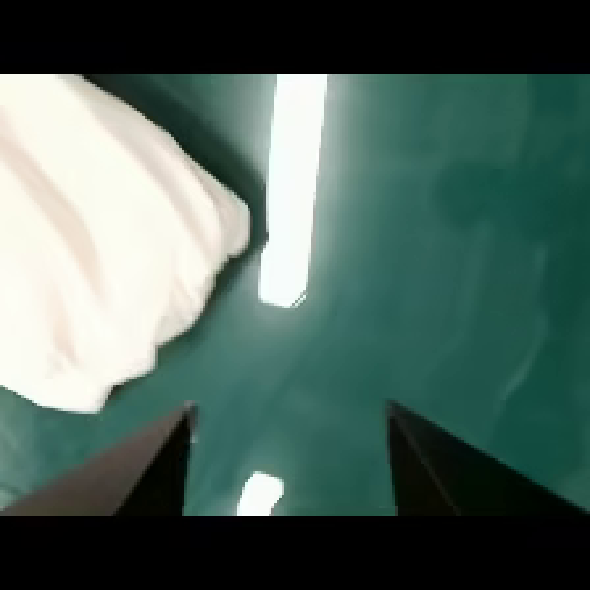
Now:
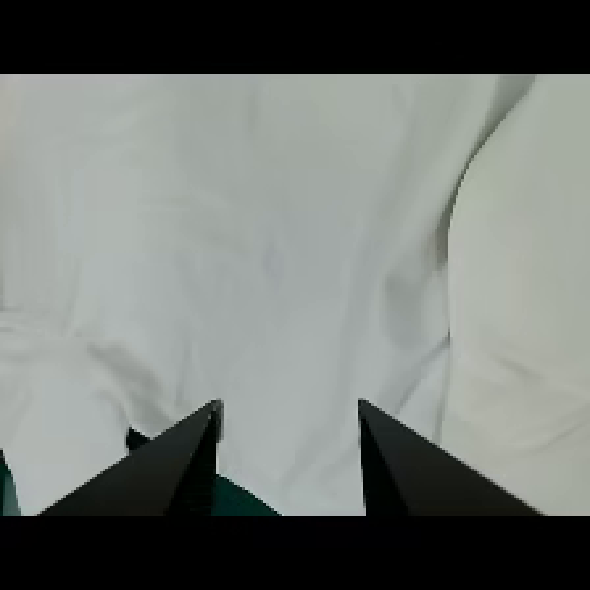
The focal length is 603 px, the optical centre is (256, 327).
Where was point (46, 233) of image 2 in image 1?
out of view
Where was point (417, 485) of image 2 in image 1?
on the gripper
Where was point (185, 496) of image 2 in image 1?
on the gripper
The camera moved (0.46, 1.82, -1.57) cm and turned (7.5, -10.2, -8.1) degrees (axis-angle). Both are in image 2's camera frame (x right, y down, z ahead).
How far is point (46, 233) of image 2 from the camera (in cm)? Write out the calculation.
Match in image 1: out of view, so can't triangulate
Depth ≈ 49.0 cm
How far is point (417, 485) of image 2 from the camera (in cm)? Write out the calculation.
Match in image 1: it moves with the camera, so can't triangulate
Depth ≈ 11.4 cm
